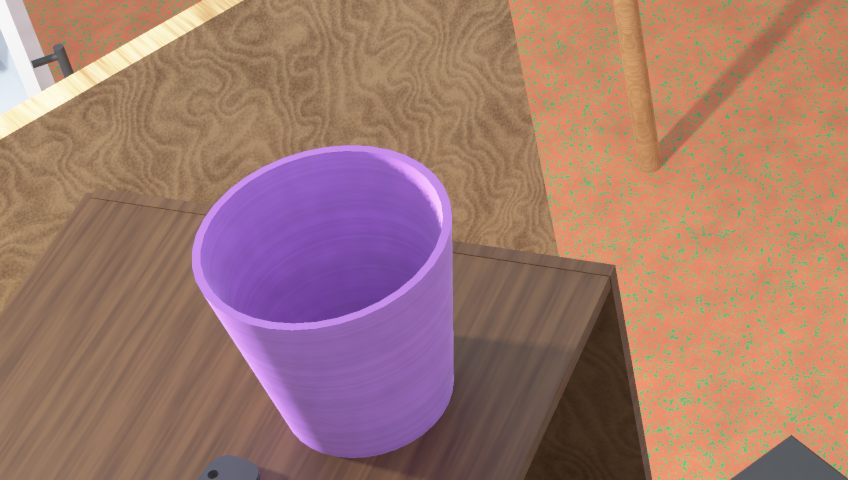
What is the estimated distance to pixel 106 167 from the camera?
1234 millimetres

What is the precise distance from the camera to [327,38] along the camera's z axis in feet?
4.222

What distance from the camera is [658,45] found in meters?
2.702

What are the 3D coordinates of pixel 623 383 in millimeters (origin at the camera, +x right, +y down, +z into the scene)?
(76, 55, 795)

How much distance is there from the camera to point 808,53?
2.634 metres

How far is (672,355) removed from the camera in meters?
2.303

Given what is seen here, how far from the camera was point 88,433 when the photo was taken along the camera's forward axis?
747mm

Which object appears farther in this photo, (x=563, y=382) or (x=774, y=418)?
(x=774, y=418)

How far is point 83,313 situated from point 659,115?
186.5cm

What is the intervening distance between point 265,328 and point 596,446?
0.217 m

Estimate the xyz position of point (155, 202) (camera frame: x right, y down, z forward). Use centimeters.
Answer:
(-10.8, -1.5, 83.3)

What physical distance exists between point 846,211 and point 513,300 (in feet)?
5.653

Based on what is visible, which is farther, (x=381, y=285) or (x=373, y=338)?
(x=381, y=285)

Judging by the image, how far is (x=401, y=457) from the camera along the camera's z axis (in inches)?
27.99

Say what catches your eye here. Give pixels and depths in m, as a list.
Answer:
- cup (331,266): 0.739 m

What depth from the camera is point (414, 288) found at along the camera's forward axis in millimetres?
659

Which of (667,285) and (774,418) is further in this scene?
(667,285)

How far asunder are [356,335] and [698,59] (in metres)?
2.058
